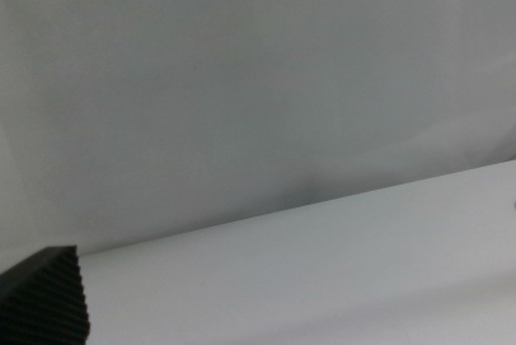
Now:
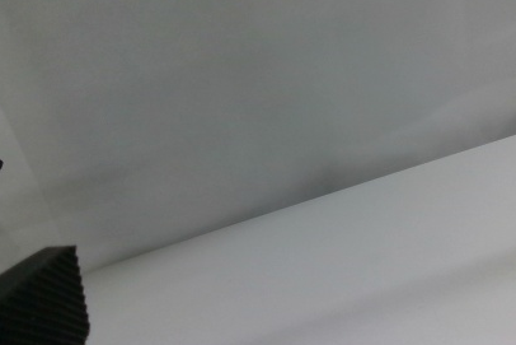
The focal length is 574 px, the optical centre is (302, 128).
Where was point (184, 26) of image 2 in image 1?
[183, 24]
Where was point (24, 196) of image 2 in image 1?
[2, 179]
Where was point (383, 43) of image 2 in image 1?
[378, 61]
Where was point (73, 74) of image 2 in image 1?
[65, 61]
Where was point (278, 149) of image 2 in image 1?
[264, 156]
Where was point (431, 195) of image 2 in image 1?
[412, 215]
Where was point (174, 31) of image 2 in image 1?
[172, 28]
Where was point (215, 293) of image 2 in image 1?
[188, 294]
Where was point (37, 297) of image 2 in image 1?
on the gripper
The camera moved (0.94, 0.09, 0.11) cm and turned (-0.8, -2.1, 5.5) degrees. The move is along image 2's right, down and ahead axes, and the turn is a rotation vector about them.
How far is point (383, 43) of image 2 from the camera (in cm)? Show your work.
Same point in image 1: (378, 61)
Lens distortion: small
Corrected for the turn = (378, 61) rotated by (0.8, 2.1, -5.5) degrees = (392, 44)
Shift in x = 392 - 383 = 9 px, too small to triangulate
Depth by eye ≈ 59.8 cm
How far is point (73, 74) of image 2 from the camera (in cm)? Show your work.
Same point in image 1: (65, 61)
Lens distortion: small
Corrected for the turn = (65, 61) rotated by (0.8, 2.1, -5.5) degrees = (83, 76)
Shift in x = 83 - 73 = 10 px
Pixels from centre = 83 - 302 = -219 px
Depth = (focal length · move right - pixels from centre · move ahead) / shift = (574 · 0.94 - (-219) · 0.11) / 10 = (539.56 - (-24.09)) / 10 = 563.65 / 10 = 56.4 cm
